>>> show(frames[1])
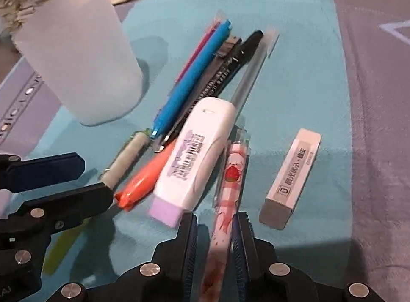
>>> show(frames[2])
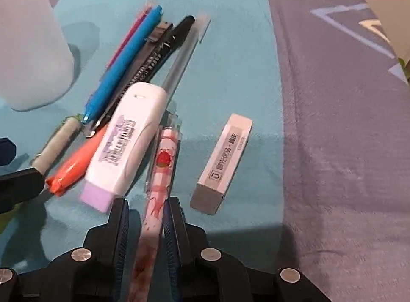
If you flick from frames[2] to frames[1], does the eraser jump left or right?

right

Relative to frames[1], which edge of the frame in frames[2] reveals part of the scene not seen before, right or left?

right

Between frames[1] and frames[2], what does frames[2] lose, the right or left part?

left

